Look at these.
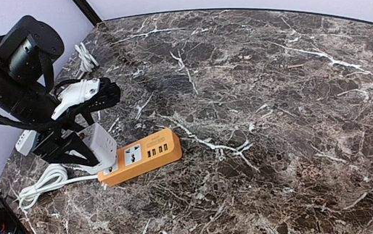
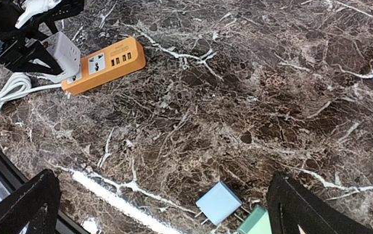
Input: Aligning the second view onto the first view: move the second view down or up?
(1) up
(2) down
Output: (2) down
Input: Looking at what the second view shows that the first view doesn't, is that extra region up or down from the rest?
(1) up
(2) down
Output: (2) down
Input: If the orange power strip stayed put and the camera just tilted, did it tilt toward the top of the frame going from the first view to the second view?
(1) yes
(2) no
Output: (2) no
